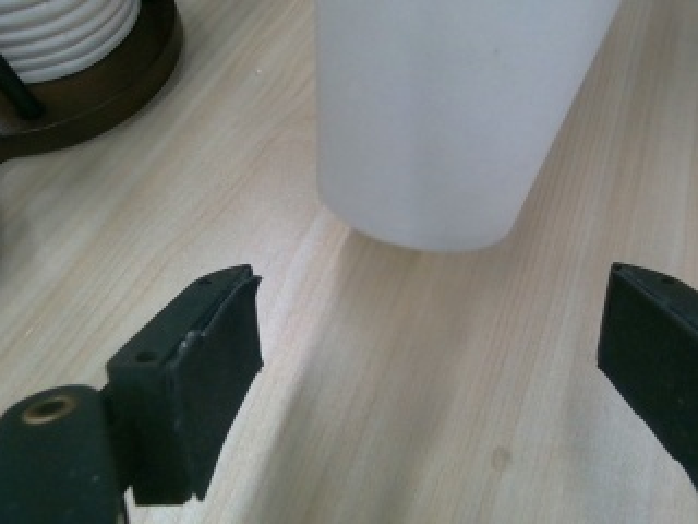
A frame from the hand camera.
From where the picture was taken, the spot at pixel column 308, row 162 is about 17.1 cm away.
For the spot at pixel column 480, row 29 versus the spot at pixel column 675, row 439, the deeper object is the spot at pixel column 480, row 29.
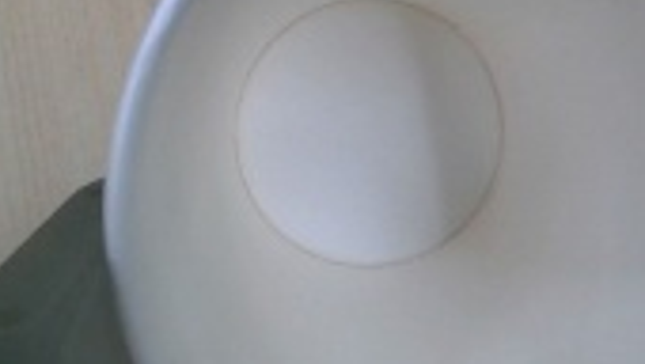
From where the picture was taken, the spot at pixel column 483, row 248 is about 14.1 cm away.
For the spot at pixel column 161, row 282 versus the spot at pixel column 77, row 81, the deeper object is the spot at pixel column 77, row 81.
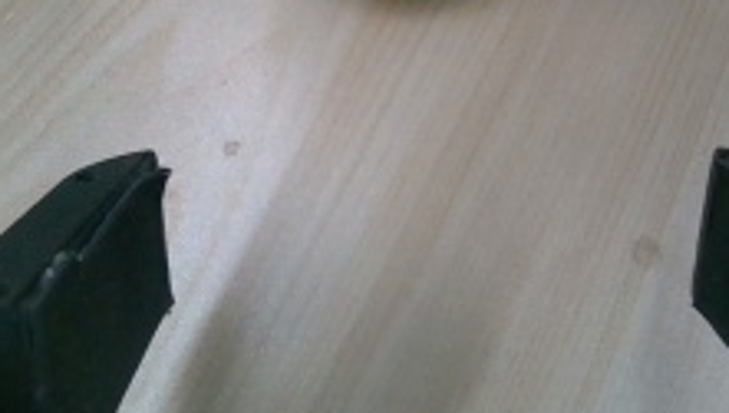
From where the picture was taken, the spot at pixel column 608, row 87 is about 15.6 cm away.
For the spot at pixel column 315, row 8 versus the spot at pixel column 100, row 216, the deeper object is the spot at pixel column 315, row 8.
